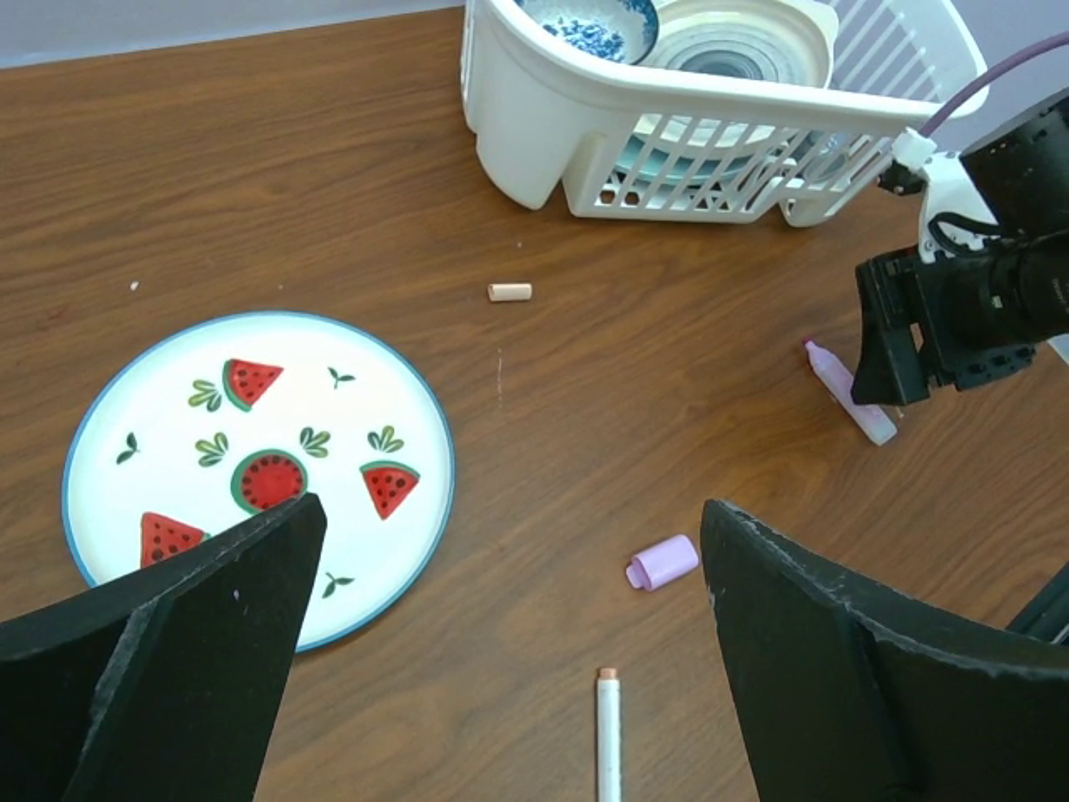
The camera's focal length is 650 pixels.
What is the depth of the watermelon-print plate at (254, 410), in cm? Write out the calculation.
Actual size: about 20.7 cm
Edge pixels: (86, 413), (445, 525)
Size in the image = sqrt((445 - 86)^2 + (525 - 413)^2) = 376 px
Depth = focal length * actual size / size in the image = 650 * 20.7 / 376 = 35.8 cm
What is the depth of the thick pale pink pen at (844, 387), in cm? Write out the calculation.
Actual size: about 9.9 cm
Edge pixels: (805, 342), (888, 438)
Size in the image = sqrt((888 - 805)^2 + (438 - 342)^2) = 127 px
Depth = focal length * actual size / size in the image = 650 * 9.9 / 127 = 50.7 cm
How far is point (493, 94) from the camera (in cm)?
44.7
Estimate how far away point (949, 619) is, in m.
0.083
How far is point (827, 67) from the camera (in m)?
0.525
